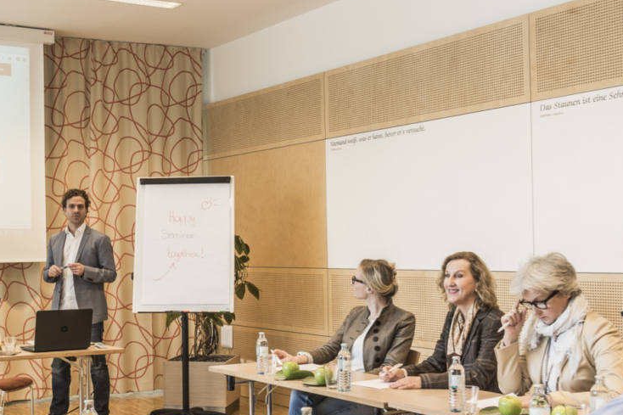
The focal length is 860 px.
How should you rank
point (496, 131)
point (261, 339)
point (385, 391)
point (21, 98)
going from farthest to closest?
point (21, 98), point (496, 131), point (261, 339), point (385, 391)

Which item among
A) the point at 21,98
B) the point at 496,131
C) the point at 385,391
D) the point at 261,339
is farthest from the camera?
the point at 21,98

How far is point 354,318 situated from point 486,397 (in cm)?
144

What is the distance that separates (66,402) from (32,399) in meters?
0.73

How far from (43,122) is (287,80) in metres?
2.08

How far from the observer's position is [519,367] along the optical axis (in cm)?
400

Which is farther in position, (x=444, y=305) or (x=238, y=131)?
(x=238, y=131)

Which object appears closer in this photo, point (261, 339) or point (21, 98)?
point (261, 339)

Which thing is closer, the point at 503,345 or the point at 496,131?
the point at 503,345

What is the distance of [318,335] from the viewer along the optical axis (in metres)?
6.86

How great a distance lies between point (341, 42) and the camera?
673 centimetres

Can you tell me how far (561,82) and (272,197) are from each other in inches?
112

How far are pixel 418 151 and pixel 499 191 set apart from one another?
743 mm

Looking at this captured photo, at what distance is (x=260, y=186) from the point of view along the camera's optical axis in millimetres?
7532

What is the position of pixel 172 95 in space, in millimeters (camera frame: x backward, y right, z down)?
(-8081, -1322, -1065)

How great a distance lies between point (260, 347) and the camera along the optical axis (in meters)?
4.38

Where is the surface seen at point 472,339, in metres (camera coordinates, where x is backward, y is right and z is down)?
(-4.34, 0.77, 0.65)

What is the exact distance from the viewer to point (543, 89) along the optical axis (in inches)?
210

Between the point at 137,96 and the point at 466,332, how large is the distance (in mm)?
4504

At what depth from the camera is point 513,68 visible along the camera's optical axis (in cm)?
550

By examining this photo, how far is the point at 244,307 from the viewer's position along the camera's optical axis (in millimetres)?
7704

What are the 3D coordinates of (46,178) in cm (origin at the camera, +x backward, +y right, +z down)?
(-730, -233, -26)

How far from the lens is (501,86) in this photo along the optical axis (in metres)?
5.55
